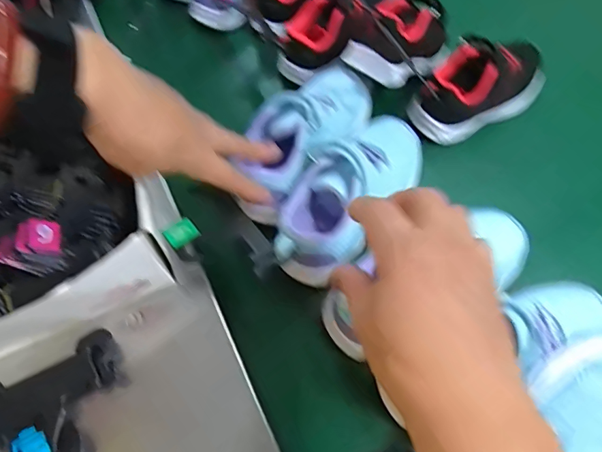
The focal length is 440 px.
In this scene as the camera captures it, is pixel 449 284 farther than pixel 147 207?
No

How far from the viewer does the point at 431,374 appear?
0.553 ft

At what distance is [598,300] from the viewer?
334 millimetres

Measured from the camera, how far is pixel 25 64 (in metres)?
0.211

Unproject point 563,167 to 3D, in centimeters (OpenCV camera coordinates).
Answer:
(28.6, -6.3, 48.4)

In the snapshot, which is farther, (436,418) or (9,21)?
(9,21)

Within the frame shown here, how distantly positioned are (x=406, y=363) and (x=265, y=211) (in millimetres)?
247

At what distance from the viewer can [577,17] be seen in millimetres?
780

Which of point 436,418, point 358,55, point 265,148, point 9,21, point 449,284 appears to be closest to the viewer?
point 436,418

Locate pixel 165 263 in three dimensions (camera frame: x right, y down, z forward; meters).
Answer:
(-0.107, 0.030, 0.351)

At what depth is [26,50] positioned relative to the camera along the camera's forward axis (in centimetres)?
21.1

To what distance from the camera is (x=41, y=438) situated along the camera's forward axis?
12.31 inches

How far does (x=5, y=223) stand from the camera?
0.314 metres

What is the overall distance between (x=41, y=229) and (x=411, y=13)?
374 millimetres

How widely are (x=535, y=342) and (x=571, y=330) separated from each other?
4.0 centimetres

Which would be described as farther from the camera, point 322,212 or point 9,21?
point 322,212

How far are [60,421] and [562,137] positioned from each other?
54.2 cm

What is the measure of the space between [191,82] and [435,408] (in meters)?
0.470

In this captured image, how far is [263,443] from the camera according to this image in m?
0.457

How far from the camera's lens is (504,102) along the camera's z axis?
1.500 feet

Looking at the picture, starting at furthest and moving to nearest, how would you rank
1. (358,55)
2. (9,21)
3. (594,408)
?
(358,55) → (594,408) → (9,21)

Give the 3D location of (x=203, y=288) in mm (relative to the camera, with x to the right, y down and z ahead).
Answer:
(-93, 59, 421)

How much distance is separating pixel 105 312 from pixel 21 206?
10.1cm
